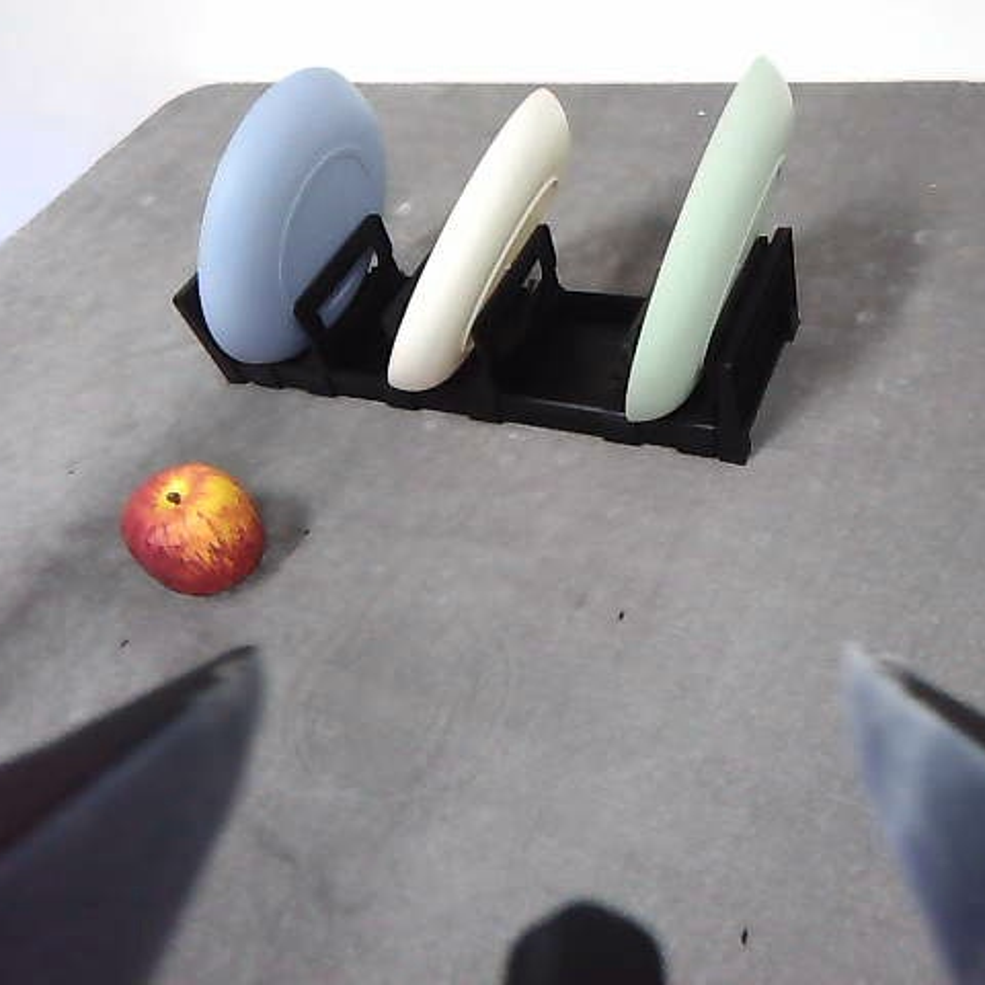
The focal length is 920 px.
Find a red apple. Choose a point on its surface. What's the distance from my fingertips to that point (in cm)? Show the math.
Where the fingertips would meet: pixel (573, 667), depth ~ 13.4 cm
Red apple: pixel (195, 526), depth ~ 51.6 cm
Ahead = object depth - fingertip depth = 51.6 - 13.4 = 38.2 cm
Right of the fingertips ~ -21.0 cm
Down from the fingertips ~ -0.5 cm
Total distance = sqrt(ahead**2 + right**2 + down**2) = sqrt(38.2**2 + (-21.0)**2 + (-0.5)**2) = 43.6 cm
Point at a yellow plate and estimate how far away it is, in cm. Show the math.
Position in the image: (481, 241)
Edges: (401, 388), (559, 103)
Apparent span = sqrt((559 - 401)**2 + (388 - 103)**2) = 326 px
Physical span ~ 17.7 cm
Distance = focal length * physical span / apparent span = 920 * 17.7 / 326 = 50.0 cm
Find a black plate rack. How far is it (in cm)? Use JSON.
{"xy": [579, 349], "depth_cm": 61.2}
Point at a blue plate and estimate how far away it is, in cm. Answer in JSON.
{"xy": [294, 206], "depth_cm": 54.5}
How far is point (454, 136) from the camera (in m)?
0.840
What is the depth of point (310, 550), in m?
0.565
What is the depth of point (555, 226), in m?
0.716
